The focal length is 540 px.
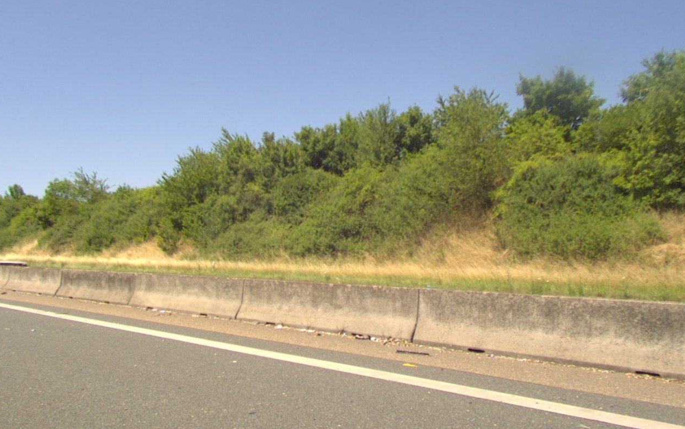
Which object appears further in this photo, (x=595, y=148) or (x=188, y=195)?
(x=188, y=195)

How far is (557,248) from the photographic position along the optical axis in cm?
2790

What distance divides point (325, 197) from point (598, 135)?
62.2 feet

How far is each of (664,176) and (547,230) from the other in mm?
5909

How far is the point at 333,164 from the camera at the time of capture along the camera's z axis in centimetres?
4817

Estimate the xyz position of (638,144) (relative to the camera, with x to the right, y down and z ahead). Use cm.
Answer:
(1543, -356, 2973)

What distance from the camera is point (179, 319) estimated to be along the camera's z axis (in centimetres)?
1068

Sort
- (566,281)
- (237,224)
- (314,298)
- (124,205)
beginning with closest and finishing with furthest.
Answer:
(314,298) → (566,281) → (237,224) → (124,205)

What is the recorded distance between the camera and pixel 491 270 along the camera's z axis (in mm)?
28309

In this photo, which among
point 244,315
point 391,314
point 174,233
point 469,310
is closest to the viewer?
point 469,310

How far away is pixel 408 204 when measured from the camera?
118 ft

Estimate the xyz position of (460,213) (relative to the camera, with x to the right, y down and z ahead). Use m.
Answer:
(7.46, -0.02, 35.31)

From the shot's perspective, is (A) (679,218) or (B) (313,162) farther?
(B) (313,162)

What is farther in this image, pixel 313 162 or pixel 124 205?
pixel 124 205

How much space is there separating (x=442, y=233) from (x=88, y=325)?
1041 inches

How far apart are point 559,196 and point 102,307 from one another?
81.0 ft

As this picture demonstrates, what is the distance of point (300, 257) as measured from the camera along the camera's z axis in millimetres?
37655

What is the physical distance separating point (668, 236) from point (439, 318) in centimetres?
2370

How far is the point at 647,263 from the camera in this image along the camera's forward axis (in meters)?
25.2

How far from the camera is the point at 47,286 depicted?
1581cm

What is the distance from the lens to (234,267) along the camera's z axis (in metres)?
36.5

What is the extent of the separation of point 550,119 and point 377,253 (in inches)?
612

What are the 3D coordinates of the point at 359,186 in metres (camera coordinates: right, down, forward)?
(1.14, -1.87, 38.25)
